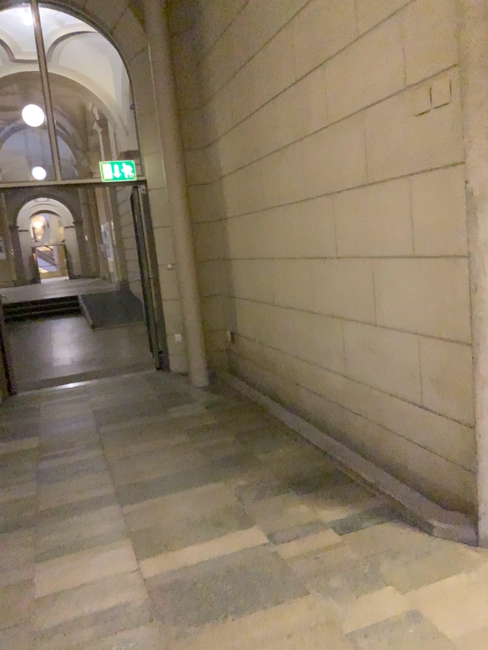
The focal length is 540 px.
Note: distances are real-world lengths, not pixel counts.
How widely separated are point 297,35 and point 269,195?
1.18 metres

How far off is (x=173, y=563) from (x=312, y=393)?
75.7 inches

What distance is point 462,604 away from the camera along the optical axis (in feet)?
6.59

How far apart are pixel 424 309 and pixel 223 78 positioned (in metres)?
3.28

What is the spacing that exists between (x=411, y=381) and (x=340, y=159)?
1.37m

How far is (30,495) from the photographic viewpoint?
3258 millimetres

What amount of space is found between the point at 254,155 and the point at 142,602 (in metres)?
3.44

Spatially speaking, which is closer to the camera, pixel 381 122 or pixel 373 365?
pixel 381 122

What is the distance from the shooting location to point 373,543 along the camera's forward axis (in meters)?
2.45

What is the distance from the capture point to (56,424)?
14.9ft

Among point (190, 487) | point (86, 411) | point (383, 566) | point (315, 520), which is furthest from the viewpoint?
point (86, 411)

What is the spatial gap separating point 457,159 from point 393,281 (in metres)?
0.79

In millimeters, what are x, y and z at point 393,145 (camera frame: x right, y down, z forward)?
(769, -882, 2760)

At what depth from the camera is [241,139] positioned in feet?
15.5

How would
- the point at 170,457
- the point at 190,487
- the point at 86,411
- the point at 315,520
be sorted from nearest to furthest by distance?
the point at 315,520
the point at 190,487
the point at 170,457
the point at 86,411

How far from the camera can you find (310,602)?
2094 mm

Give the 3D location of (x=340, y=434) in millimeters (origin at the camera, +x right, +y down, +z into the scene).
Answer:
(666, 794, 3699)

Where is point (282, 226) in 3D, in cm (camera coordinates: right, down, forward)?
(30, -71, 418)

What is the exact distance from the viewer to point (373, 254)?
3082 millimetres

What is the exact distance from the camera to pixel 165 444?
3924 millimetres

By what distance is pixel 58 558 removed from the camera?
2.56 m

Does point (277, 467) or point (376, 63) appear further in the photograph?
point (277, 467)

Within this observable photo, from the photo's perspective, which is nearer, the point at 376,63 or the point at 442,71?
the point at 442,71
